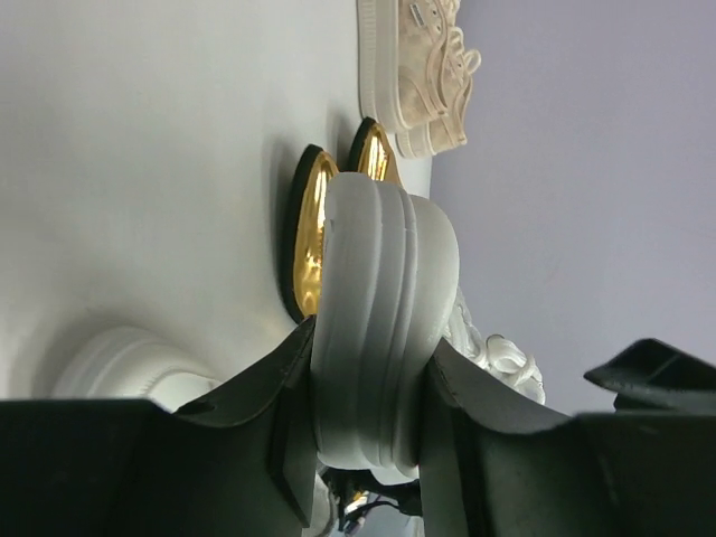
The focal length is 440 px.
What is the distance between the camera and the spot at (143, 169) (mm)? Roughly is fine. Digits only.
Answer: 250
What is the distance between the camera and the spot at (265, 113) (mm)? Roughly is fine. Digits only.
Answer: 343
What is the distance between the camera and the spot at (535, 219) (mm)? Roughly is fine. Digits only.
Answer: 760
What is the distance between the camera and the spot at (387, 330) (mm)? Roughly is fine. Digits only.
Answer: 103
